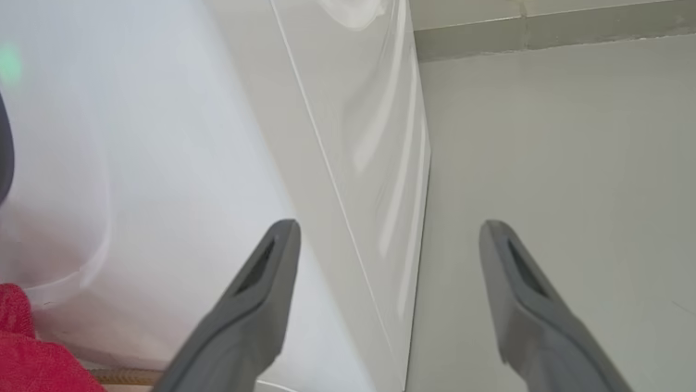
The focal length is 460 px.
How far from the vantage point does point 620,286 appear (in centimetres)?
51.2

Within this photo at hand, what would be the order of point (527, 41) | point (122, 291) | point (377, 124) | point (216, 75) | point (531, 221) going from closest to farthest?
point (216, 75), point (122, 291), point (377, 124), point (531, 221), point (527, 41)

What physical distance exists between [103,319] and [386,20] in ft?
1.235

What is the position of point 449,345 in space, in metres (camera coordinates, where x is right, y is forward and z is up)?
(0.117, 0.515, -0.173)

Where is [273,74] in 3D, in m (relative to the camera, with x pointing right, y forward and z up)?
(-0.035, 0.217, 0.057)

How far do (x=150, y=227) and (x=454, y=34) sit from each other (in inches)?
35.72

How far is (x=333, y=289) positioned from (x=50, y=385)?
0.195 m

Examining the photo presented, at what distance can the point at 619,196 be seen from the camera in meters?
0.613

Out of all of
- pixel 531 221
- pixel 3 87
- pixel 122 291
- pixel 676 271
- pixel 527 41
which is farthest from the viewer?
pixel 527 41

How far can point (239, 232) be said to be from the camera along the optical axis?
9.92 inches

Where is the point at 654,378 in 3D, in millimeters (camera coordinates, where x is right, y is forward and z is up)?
(307, 427, -183)

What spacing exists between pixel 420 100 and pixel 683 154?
0.402 metres

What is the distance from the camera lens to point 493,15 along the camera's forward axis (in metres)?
0.987

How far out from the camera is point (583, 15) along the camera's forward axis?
91.9cm

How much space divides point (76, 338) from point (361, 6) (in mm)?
369

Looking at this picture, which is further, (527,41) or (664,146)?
(527,41)

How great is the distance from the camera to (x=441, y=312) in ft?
1.797

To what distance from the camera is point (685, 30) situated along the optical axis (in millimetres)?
877

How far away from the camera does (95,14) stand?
0.177 m

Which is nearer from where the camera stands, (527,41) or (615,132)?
(615,132)

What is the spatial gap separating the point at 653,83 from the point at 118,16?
2.932 feet

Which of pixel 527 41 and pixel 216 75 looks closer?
pixel 216 75

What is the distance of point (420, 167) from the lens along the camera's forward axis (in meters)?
0.651
